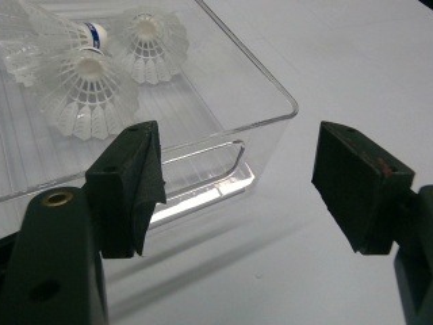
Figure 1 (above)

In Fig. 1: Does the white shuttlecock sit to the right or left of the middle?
Left.
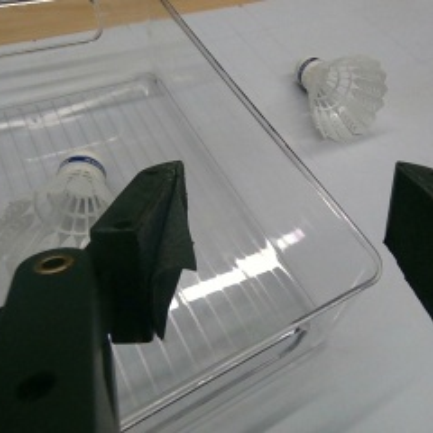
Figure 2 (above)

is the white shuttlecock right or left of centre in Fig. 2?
Right.
